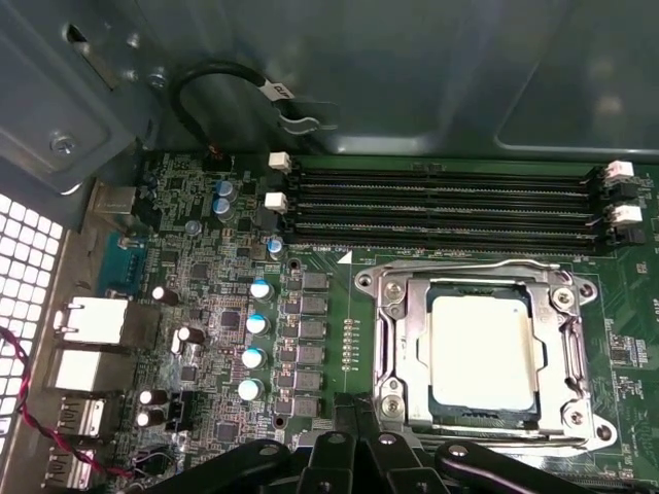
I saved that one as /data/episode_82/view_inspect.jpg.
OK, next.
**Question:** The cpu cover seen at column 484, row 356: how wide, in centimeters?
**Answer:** 4.0 cm

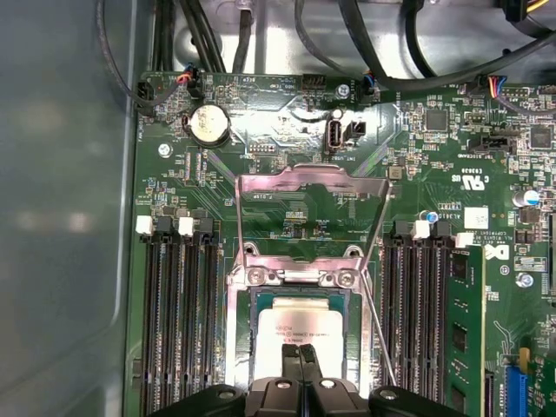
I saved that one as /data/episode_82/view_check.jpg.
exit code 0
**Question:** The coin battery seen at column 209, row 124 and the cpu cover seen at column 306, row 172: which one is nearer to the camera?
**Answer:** the cpu cover

